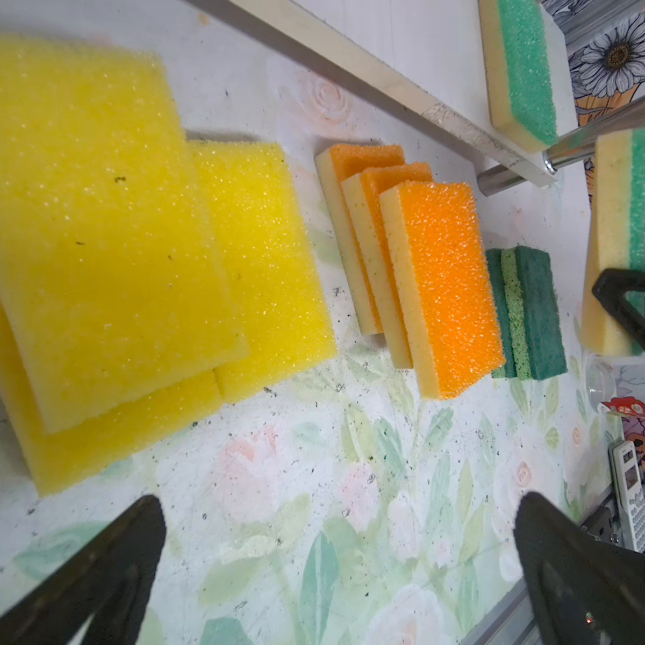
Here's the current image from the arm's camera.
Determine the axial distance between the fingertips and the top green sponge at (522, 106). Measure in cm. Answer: 23.4
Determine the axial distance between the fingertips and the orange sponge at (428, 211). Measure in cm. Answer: 14.6
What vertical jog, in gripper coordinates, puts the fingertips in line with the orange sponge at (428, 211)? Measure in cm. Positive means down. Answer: -4.3
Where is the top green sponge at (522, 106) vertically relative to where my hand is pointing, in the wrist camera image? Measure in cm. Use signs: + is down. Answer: -9.4
